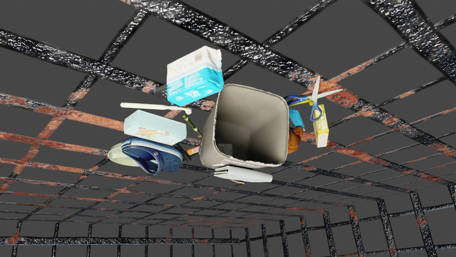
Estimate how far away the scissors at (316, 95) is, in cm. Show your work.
Opposite edges: (340, 89), (314, 121)
Actual size across the view ≈ 11.1 cm
Size in the image = √((340 − 314)² + (121 − 89)²) = 41 px
Focal length ≈ 330 px
Distance from the camera = focal length × actual size / size in the image = 330 × 11.1 / 41 = 89.3 cm
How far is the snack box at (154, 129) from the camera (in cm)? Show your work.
Opposite edges: (124, 119), (186, 135)
Actual size across the view ≈ 19.1 cm
Size in the image = √((186 − 124)² + (135 − 119)²) = 64 px
Distance from the camera = focal length × actual size / size in the image = 330 × 19.1 / 64 = 98.5 cm
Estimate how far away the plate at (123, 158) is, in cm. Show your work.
Opposite edges: (118, 143), (137, 166)
Actual size across the view ≈ 11.0 cm
Size in the image = √((137 − 118)² + (166 − 143)²) = 30 px
Distance from the camera = focal length × actual size / size in the image = 330 × 11.0 / 30 = 121.0 cm
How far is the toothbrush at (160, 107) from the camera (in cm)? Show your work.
Opposite edges: (120, 103), (191, 111)
Actual size across the view ≈ 19.5 cm
Size in the image = √((191 − 120)² + (111 − 103)²) = 71 px
Distance from the camera = focal length × actual size / size in the image = 330 × 19.5 / 71 = 90.6 cm
